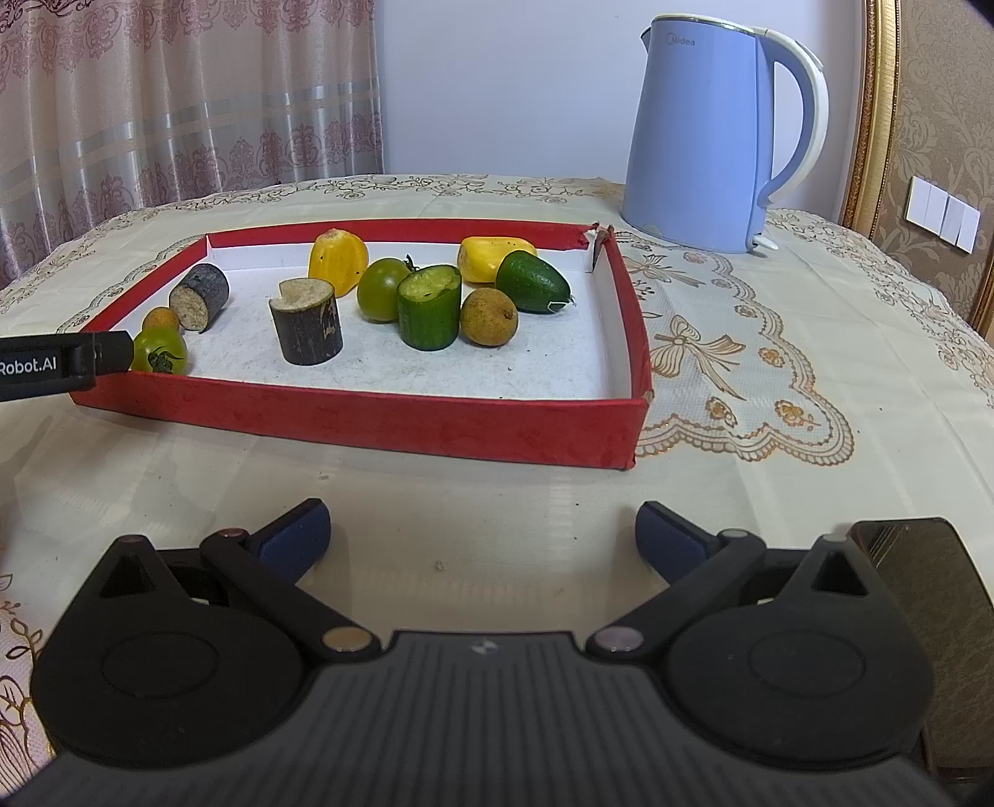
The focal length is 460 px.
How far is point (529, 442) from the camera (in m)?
0.163
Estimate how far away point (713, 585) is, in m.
0.065
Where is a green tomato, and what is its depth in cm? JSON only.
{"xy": [159, 351], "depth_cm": 19.2}
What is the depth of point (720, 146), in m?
0.328
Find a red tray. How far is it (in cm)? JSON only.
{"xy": [386, 418], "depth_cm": 16.2}
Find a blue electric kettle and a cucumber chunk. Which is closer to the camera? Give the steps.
Blue electric kettle: at (715, 137), depth ~ 32.5 cm
Cucumber chunk: at (429, 306), depth ~ 21.7 cm
Depths: 21.7 < 32.5
Answer: cucumber chunk
